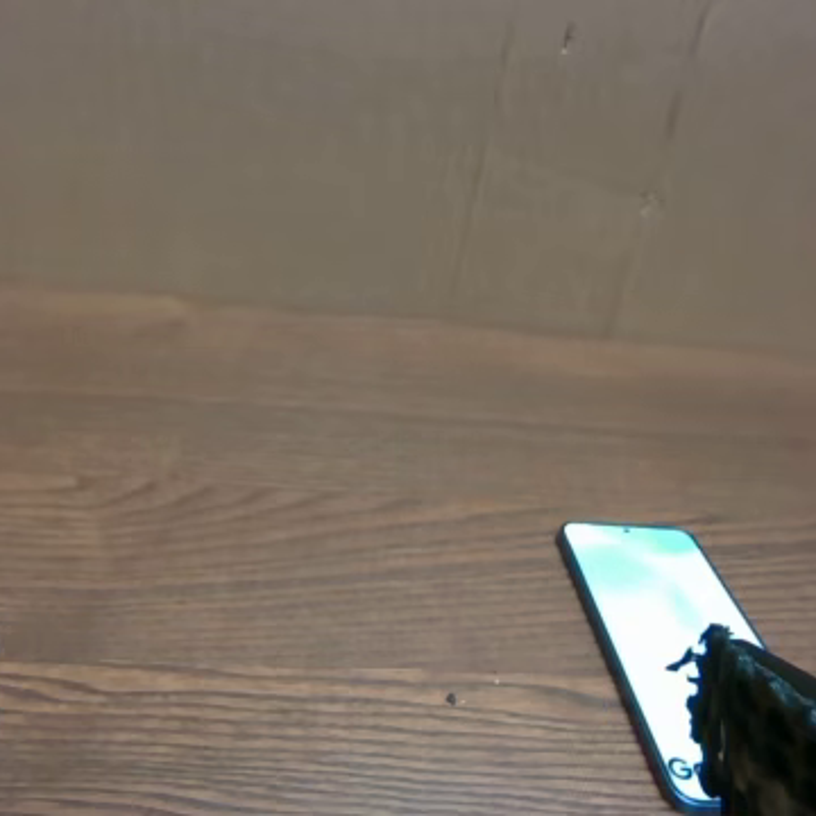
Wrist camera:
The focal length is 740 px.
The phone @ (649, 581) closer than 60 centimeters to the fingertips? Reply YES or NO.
YES
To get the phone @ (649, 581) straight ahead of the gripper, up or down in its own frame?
down
